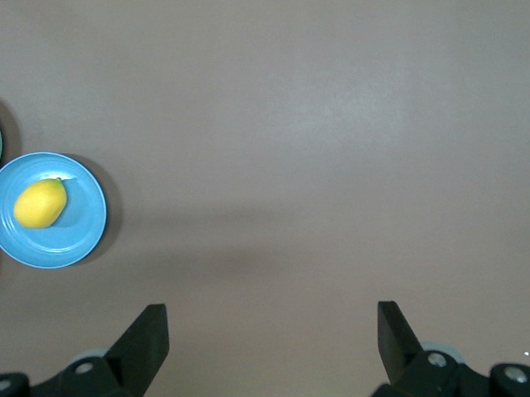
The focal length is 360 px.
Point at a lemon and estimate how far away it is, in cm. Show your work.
Pixel: (41, 203)
Opposite edges: (26, 188), (58, 219)
Size in pixels = sqrt((58 - 26)^2 + (219 - 188)^2) = 45 px
Real size: about 6.6 cm
Depth = focal length * real size / size in pixels = 360 * 6.6 / 45 = 52.8 cm
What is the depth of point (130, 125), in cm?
60.8
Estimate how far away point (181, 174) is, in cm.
61.7
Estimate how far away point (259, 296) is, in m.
0.637
